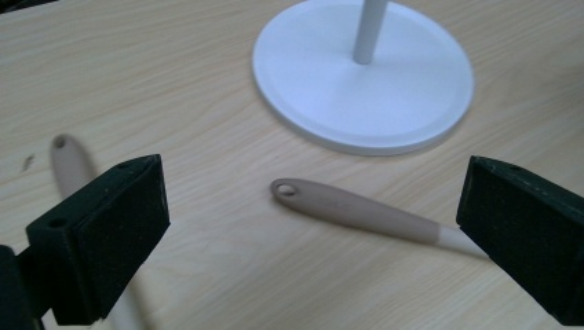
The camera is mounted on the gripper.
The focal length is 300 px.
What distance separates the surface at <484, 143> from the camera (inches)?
10.0

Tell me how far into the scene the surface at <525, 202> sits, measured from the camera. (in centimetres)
7.1

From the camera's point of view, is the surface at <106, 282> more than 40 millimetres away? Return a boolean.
true

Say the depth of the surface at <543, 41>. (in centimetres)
32.8

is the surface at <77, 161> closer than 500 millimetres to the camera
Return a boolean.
true

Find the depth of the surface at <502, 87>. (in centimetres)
29.1

